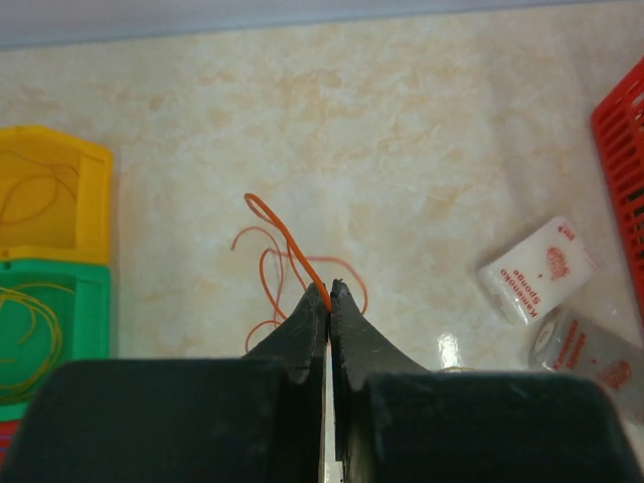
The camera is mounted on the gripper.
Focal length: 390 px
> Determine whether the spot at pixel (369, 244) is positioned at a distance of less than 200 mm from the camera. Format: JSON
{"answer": false}
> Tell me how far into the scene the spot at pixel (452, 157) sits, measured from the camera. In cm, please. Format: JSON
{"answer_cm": 45.0}
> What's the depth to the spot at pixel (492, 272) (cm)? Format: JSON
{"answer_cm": 39.1}
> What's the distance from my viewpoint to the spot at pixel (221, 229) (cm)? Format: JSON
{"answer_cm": 41.0}
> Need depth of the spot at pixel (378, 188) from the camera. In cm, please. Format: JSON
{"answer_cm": 43.4}
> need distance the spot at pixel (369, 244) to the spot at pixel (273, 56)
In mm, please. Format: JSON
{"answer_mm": 255}
